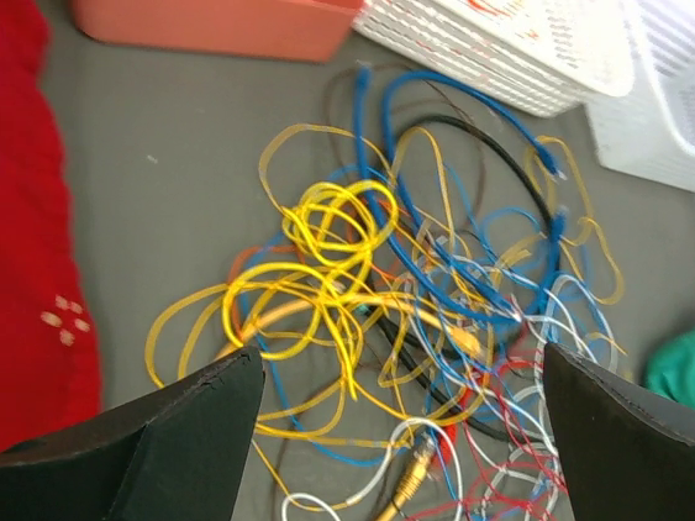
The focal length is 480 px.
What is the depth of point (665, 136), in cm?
49.5
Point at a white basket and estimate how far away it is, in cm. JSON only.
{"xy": [537, 53], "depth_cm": 41.4}
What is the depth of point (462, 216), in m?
0.432
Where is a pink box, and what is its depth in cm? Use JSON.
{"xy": [305, 29], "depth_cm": 34.1}
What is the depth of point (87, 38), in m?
0.290
